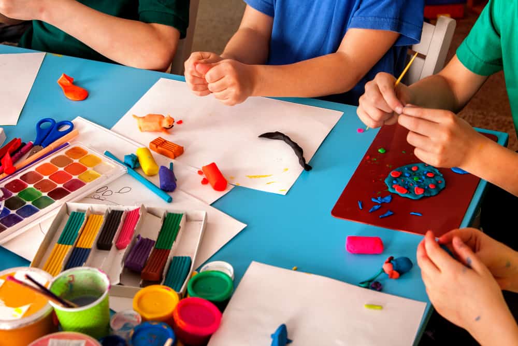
Q1. Width of the red plastic mat please. (Unit: centimetres) Digits only.
A1. 16.1

Q2. Estimate the camera's range to the cardboard plasticine box. (Unit: centimetres) Digits only.
A2. 93.5

Q3. What's the end-to-end length of the cardboard plasticine box in centimetres? Digits only.
A3. 19.8

Q4. Find the real distance, not the image one, between the paintbrush at pixel 402,73 and the red plastic mat at pixel 402,207. (Unit: centimetres) Digits only.
A4. 20.8

